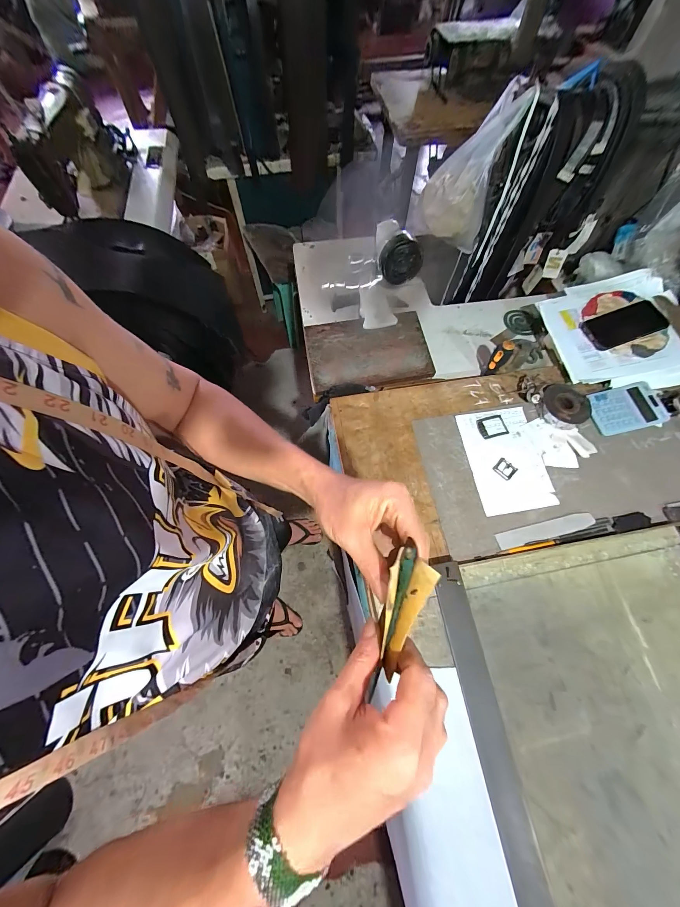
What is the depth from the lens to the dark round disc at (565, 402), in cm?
64.5
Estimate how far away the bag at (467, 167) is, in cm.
70.9
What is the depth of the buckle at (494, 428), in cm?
63.6
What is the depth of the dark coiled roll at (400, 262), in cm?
53.2
